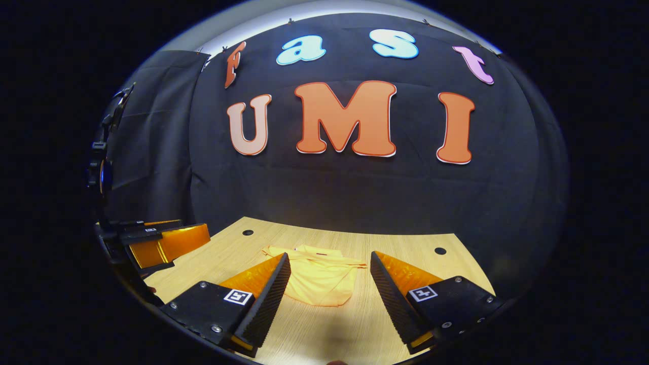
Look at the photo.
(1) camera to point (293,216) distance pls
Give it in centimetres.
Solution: about 71.7 cm
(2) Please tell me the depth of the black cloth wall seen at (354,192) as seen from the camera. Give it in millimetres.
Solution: about 601 mm
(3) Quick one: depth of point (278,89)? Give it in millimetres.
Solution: about 524 mm
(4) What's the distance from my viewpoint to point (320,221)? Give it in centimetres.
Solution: about 69.2 cm
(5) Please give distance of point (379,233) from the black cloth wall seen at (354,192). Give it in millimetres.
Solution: about 240 mm
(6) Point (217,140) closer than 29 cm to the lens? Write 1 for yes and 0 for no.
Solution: 0
